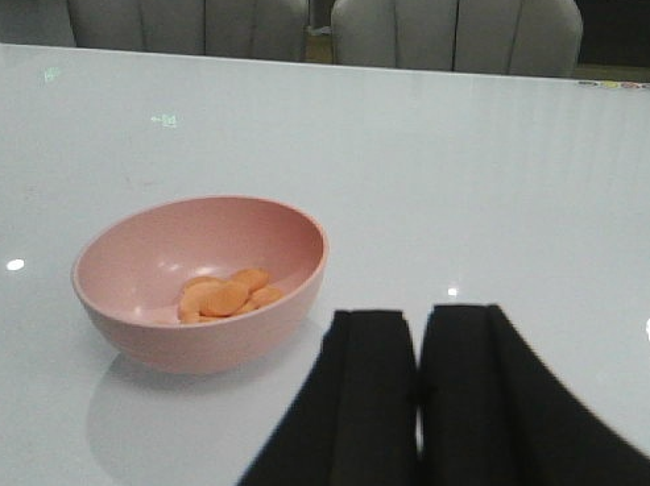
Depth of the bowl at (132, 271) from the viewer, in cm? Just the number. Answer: 37.0
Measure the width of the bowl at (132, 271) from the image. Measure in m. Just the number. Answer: 0.121
